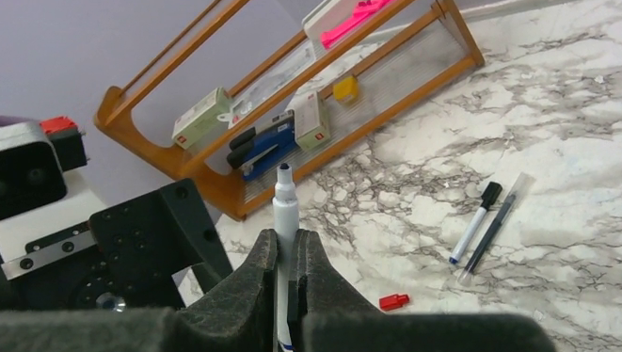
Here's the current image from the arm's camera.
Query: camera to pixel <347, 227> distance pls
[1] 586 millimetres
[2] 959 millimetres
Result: 1
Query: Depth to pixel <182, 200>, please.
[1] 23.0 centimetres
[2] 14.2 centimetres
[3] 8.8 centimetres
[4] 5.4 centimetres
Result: 1
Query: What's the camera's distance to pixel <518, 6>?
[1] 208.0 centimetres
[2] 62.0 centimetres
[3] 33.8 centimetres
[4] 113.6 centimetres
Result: 2
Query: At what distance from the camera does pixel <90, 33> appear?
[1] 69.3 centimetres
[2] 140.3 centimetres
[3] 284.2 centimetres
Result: 1
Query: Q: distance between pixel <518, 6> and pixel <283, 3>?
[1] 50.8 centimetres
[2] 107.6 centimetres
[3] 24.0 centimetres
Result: 1
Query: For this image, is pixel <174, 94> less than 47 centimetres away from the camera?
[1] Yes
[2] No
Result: 2
